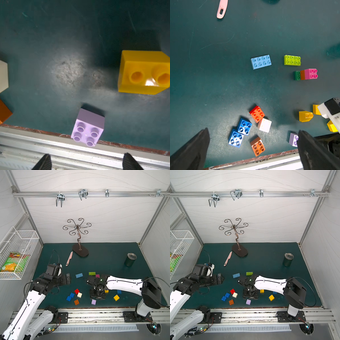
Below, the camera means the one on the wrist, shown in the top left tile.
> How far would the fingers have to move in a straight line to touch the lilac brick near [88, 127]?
The distance from the fingertips to the lilac brick near [88, 127] is 3.5 cm.
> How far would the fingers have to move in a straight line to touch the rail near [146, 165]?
The distance from the fingertips to the rail near [146, 165] is 13.4 cm.
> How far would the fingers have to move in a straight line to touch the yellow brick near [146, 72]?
The distance from the fingertips to the yellow brick near [146, 72] is 8.1 cm.
